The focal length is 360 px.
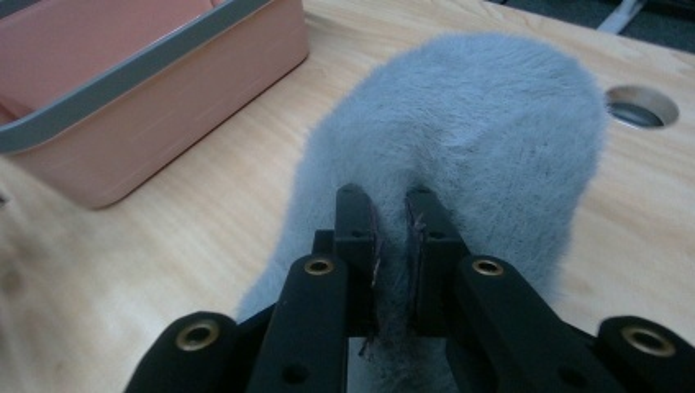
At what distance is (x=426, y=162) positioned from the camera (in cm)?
10.3

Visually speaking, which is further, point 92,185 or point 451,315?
point 92,185

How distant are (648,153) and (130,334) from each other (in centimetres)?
35.8

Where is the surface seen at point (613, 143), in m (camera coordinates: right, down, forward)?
(0.191, -0.038, 0.253)

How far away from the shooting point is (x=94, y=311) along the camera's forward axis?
22.1 centimetres

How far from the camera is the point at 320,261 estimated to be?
0.072 metres

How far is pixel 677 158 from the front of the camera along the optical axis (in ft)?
0.788

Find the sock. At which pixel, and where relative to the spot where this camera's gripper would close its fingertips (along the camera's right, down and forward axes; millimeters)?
[467, 130], offset (28, -26, -5)

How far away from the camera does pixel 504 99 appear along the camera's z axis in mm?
113

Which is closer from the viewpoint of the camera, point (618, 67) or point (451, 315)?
point (451, 315)

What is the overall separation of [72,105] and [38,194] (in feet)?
0.414

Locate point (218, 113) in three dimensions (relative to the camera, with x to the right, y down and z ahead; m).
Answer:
(-0.107, -0.069, 0.298)

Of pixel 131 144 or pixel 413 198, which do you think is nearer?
pixel 413 198

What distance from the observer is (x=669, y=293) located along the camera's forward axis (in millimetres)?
191

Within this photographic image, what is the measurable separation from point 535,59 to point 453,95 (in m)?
0.036

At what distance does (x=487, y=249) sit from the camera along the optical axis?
9.8 centimetres

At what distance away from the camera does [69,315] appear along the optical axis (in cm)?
22.1

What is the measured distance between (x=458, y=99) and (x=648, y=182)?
203mm
